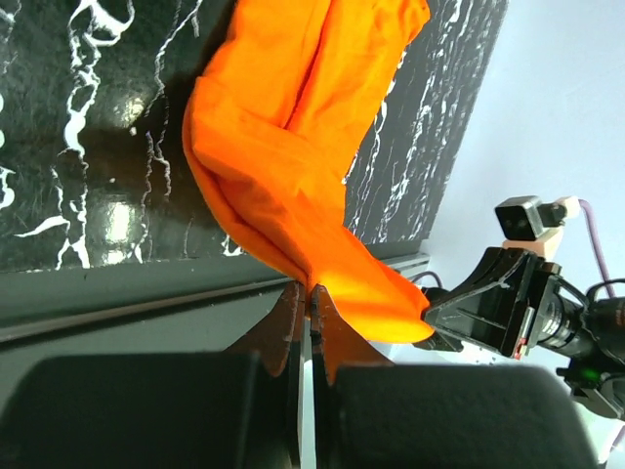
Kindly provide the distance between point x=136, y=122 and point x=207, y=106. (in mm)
Approx. 41 mm.

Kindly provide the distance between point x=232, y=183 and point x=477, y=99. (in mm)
Approx. 718 mm.

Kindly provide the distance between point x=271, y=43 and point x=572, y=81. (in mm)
Approx. 711 mm.

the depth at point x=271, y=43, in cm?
Approx. 25.4 cm.

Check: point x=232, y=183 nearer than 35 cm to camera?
Yes.

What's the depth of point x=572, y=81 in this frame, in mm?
Approx. 712 mm.

